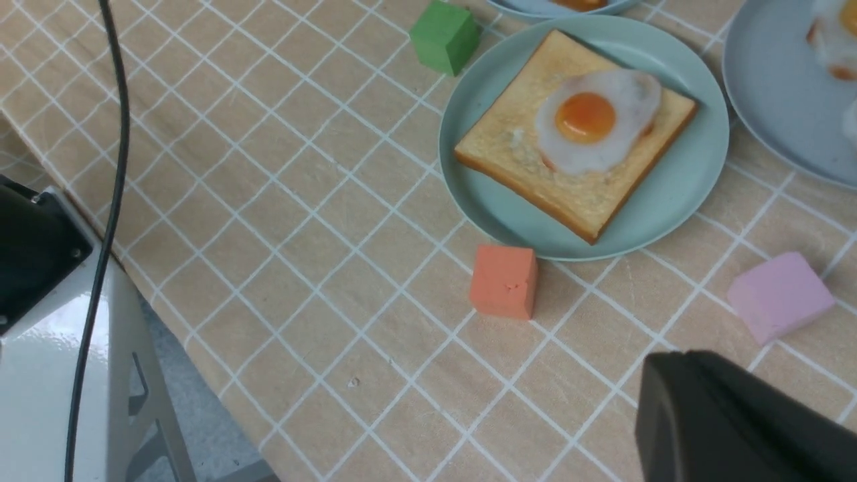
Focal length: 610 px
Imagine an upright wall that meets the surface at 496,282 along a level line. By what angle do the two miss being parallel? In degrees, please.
88 degrees.

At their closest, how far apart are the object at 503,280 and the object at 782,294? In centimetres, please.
10.6 centimeters.

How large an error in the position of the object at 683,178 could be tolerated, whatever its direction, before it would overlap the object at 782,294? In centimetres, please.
4.9 centimeters.

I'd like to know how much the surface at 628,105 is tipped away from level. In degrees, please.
6 degrees.

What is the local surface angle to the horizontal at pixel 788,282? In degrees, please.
1 degree.

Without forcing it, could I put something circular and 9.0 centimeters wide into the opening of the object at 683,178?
Yes.

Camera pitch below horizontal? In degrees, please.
63 degrees.

